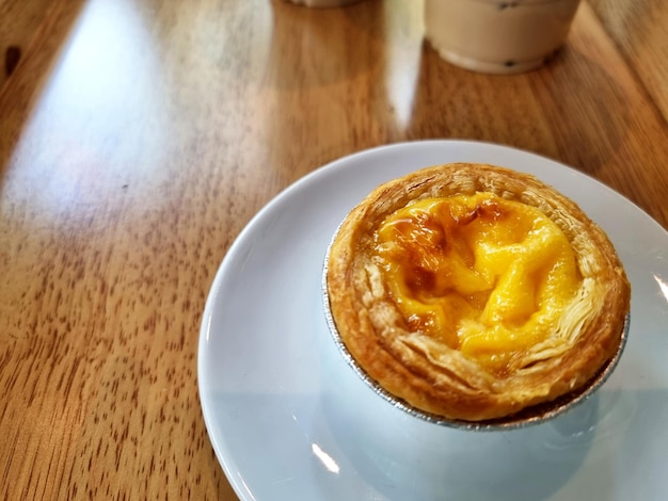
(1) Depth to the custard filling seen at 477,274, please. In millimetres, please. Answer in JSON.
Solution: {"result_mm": 220}
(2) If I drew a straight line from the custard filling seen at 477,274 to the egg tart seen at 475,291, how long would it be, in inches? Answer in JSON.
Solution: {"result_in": 0.2}
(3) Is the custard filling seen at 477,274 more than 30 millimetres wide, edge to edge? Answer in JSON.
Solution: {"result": true}
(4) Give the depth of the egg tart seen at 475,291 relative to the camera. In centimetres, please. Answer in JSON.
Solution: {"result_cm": 21.8}
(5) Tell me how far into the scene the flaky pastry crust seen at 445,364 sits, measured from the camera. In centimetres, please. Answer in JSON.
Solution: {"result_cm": 20.2}
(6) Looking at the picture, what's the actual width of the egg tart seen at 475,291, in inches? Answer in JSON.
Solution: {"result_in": 3.0}
